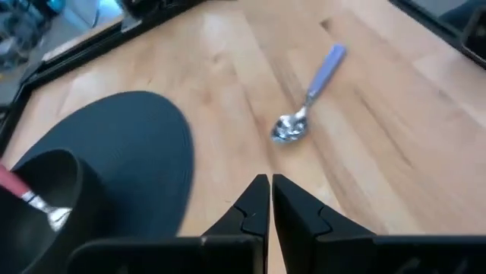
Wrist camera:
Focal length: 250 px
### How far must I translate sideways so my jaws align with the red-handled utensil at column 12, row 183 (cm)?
left: 27.5 centimeters

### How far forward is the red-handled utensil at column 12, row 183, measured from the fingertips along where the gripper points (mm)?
approx. 146 millimeters

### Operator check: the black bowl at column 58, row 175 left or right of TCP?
left

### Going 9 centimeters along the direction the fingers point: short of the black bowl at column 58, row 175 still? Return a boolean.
true

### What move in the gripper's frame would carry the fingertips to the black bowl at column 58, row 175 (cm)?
left: 23.5 centimeters; down: 8.5 centimeters; forward: 16.3 centimeters

